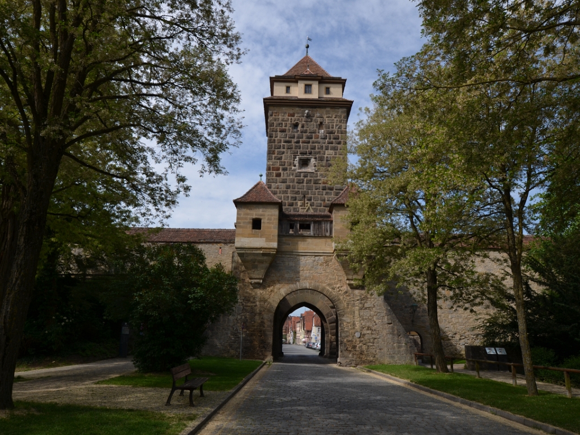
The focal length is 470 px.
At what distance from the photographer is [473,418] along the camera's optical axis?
8438 mm

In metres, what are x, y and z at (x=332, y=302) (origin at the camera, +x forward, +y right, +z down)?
(22.42, 2.01, 4.04)

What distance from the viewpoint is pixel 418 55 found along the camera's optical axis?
27.9 ft

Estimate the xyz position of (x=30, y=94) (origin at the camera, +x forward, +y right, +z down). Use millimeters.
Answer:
(8719, -4815, -2274)

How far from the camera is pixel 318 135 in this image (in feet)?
88.0

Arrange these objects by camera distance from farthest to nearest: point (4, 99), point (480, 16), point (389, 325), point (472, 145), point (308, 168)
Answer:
point (308, 168) > point (389, 325) > point (4, 99) > point (472, 145) > point (480, 16)

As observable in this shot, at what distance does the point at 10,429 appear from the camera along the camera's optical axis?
6.31 meters

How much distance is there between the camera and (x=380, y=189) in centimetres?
1689

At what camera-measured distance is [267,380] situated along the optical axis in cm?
1407

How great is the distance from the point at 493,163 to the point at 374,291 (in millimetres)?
12101

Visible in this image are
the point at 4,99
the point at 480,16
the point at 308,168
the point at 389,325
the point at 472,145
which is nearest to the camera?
the point at 480,16

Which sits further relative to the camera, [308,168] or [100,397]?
[308,168]

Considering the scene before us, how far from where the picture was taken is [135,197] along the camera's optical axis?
11.3 metres

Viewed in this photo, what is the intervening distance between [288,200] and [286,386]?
46.6ft

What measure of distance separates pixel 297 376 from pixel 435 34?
11620mm

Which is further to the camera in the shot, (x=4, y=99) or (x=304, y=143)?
(x=304, y=143)

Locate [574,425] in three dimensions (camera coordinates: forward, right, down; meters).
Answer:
(7.28, 4.40, 3.22)

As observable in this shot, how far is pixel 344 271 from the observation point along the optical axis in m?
22.5

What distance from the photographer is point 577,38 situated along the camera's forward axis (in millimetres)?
7445

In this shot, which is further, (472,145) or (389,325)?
(389,325)

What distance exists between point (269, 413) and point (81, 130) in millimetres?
7635

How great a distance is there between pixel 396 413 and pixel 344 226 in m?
13.8

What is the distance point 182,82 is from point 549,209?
26.3 feet
